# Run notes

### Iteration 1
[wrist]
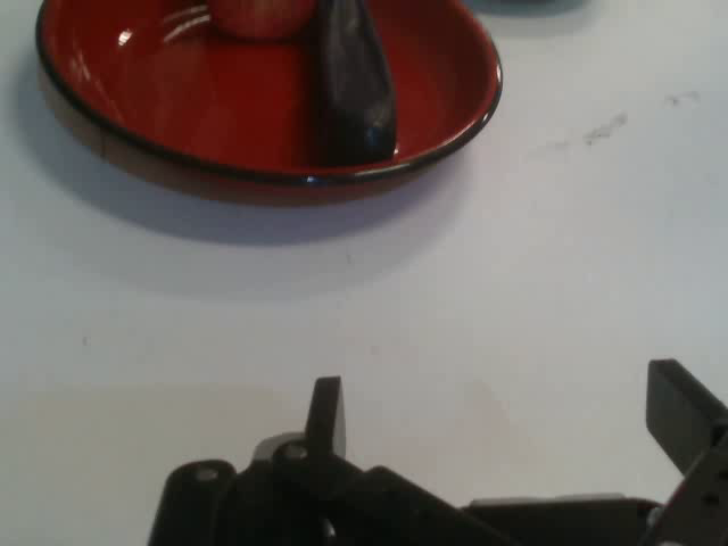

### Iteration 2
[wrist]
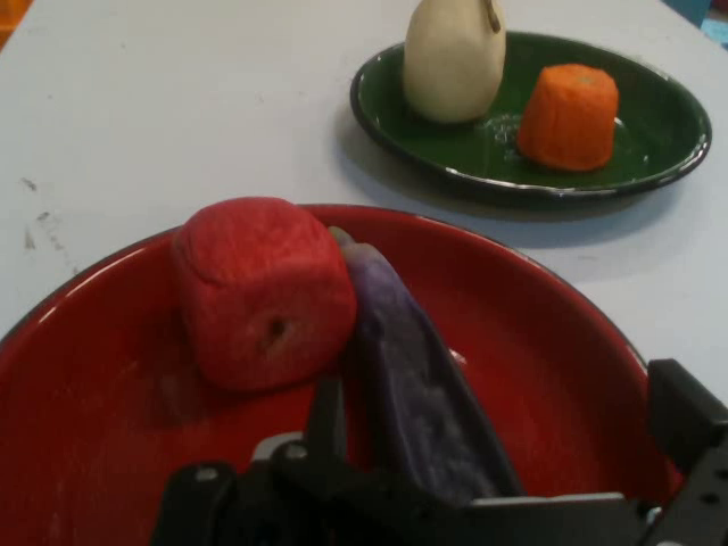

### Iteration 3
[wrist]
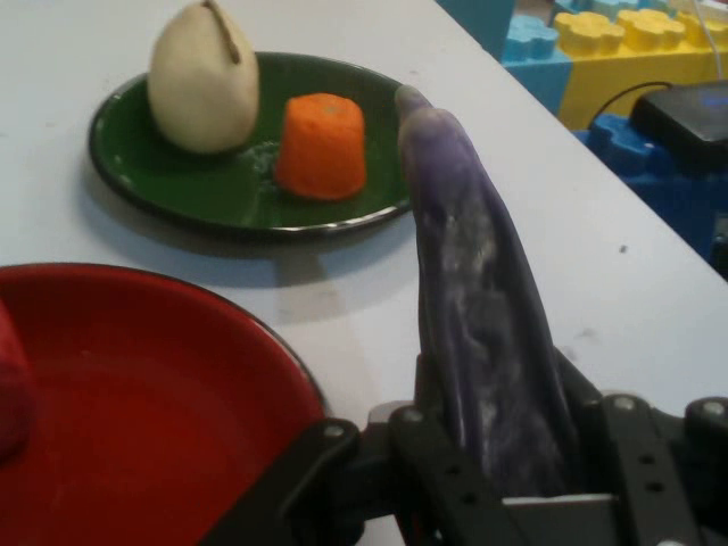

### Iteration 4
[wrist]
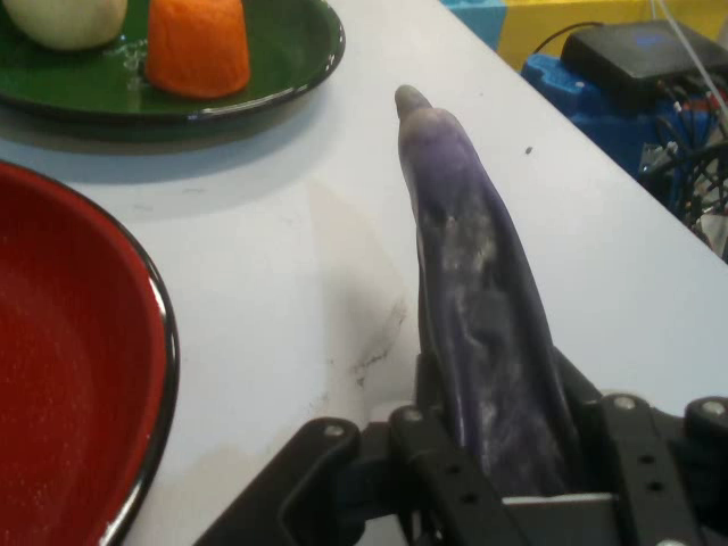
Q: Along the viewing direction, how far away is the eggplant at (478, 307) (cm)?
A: 17.0 cm
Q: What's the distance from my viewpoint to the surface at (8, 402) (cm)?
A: 22.4 cm
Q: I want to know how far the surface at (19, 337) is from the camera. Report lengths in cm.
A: 24.4 cm
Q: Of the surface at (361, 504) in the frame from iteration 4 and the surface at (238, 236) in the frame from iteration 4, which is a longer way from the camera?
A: the surface at (238, 236) in the frame from iteration 4
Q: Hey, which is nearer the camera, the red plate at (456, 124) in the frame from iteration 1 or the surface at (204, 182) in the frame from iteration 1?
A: the surface at (204, 182) in the frame from iteration 1
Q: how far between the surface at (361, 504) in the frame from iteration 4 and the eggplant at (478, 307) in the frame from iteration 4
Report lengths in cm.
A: 5.8 cm
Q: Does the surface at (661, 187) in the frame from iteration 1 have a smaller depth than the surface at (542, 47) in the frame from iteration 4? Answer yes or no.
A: yes
